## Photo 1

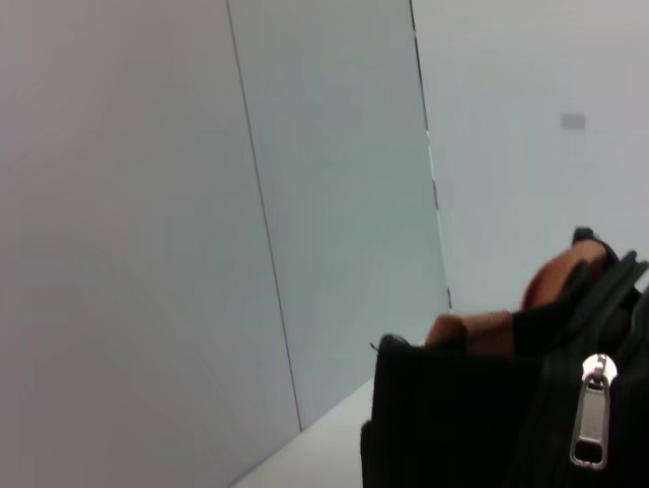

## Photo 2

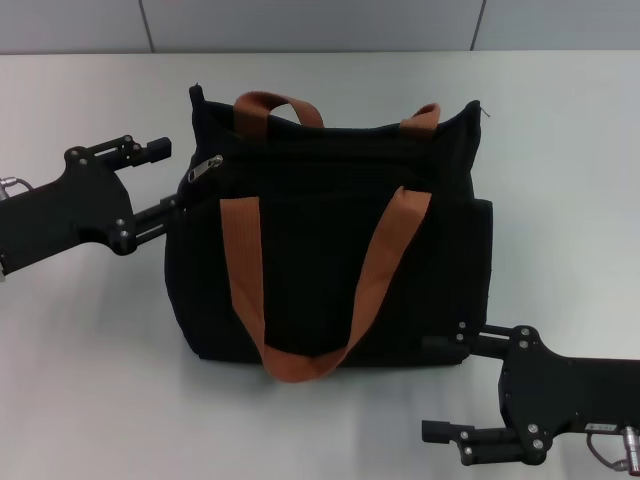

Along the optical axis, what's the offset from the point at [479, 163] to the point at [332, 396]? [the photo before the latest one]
-0.175 meters

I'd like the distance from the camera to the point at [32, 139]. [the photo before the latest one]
0.444 meters

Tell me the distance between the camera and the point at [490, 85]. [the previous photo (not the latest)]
0.871 meters

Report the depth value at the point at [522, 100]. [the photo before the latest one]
0.855 meters

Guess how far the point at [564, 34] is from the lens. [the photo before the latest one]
0.811 meters

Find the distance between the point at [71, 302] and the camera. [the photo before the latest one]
0.466 meters

